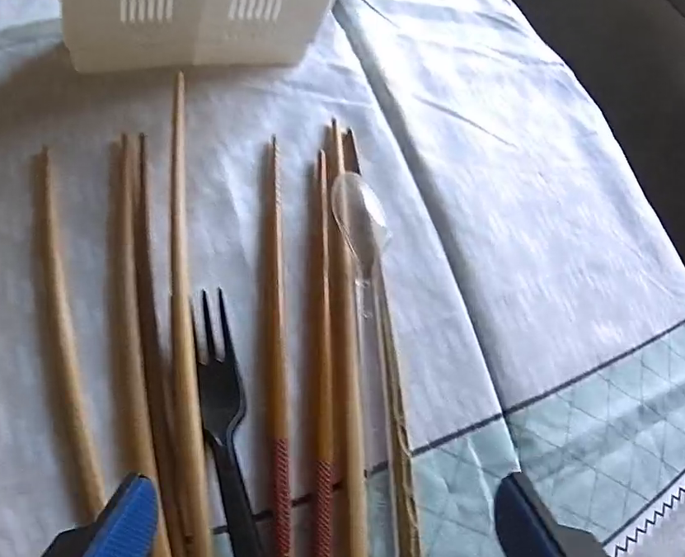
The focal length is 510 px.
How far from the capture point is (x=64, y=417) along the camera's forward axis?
160 mm

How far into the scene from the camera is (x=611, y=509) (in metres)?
0.213

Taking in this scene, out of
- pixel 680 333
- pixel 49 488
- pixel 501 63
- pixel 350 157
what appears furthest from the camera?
pixel 501 63

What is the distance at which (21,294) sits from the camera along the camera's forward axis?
17.3 cm

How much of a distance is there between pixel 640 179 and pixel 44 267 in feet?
3.017

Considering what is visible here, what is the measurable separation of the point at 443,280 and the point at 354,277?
48mm

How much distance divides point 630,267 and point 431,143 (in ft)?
0.506

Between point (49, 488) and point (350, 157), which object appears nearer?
point (49, 488)

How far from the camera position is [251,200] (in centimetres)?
22.5

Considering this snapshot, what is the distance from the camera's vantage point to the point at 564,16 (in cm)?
76.5

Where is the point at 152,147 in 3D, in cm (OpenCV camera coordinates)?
(-8.8, -6.4, 22.2)

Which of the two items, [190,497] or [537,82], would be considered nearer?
[190,497]

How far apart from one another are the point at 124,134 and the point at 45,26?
11.8 centimetres

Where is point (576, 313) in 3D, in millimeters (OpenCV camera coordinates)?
(130, 16, 261)

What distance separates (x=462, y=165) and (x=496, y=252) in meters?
0.056

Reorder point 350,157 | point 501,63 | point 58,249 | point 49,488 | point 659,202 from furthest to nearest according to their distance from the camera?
point 659,202 → point 501,63 → point 350,157 → point 58,249 → point 49,488

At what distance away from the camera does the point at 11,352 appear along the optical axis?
6.41 inches

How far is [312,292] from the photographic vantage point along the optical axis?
0.699ft

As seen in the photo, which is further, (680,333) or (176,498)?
(680,333)

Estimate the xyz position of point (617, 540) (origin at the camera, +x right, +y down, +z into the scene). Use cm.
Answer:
(14.4, 12.8, 20.6)

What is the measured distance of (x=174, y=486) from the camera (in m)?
0.161

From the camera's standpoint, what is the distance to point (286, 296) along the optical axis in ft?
0.685

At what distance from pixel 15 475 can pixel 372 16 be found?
0.341 meters
